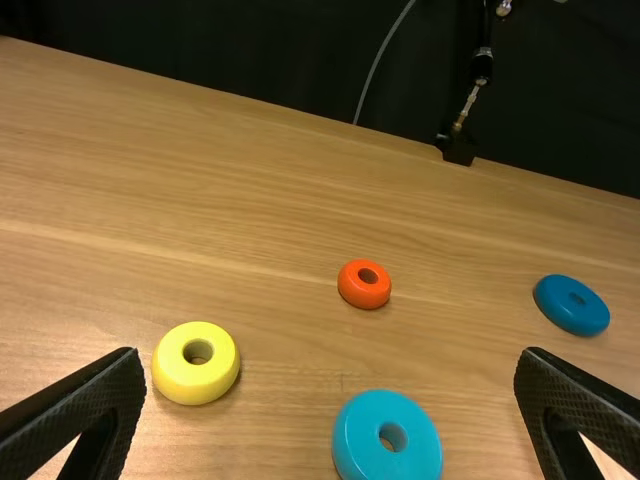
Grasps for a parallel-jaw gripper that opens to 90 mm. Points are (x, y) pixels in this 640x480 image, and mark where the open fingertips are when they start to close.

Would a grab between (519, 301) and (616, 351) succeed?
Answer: No

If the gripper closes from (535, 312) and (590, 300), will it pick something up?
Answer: Yes

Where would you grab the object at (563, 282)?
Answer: [[527, 278], [611, 342]]

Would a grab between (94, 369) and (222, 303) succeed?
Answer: No

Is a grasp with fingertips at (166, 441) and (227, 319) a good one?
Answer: Yes

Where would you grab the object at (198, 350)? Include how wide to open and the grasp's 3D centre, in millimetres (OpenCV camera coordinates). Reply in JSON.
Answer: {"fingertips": [[132, 369], [255, 372]], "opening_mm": 69, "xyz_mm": [-74, 78, 227]}

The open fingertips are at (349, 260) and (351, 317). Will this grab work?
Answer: Yes

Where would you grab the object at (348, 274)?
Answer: [[325, 272], [398, 308]]

